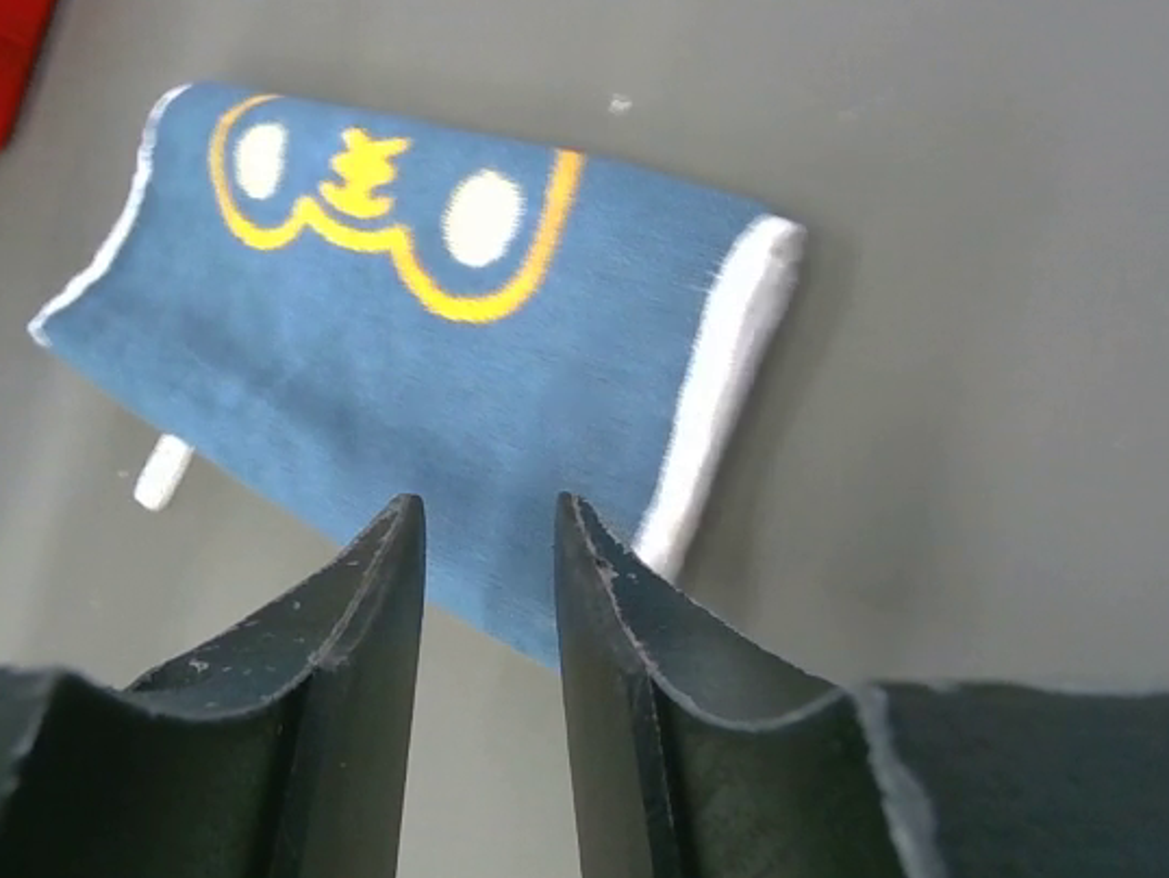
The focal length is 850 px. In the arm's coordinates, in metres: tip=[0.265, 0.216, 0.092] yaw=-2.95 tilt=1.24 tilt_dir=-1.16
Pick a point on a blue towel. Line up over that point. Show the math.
Blue towel: at (363, 303)
Where the gripper would land: (662, 556)
Offset right in the picture: about -0.084 m
Offset up in the picture: about 0.078 m
Picture right, in the arm's axes = (cos(yaw), sin(yaw)) = (cos(-2.95), sin(-2.95)) = (-0.982, -0.190)
Picture up, in the arm's axes = (-sin(yaw), cos(yaw)) = (0.190, -0.982)
Move = offset right * picture right + offset up * picture up = -0.084 * (-0.982, -0.190) + 0.078 * (0.190, -0.982) = (0.097, -0.061) m
Goal = tip + move = (0.265, 0.216) + (0.097, -0.061) = (0.362, 0.155) m
Length of the move = sqrt(0.097^2 + (-0.061)^2) = 0.115 m
Lined up before moving (within 0.02 m)? 0.115 >= 0.02, so no
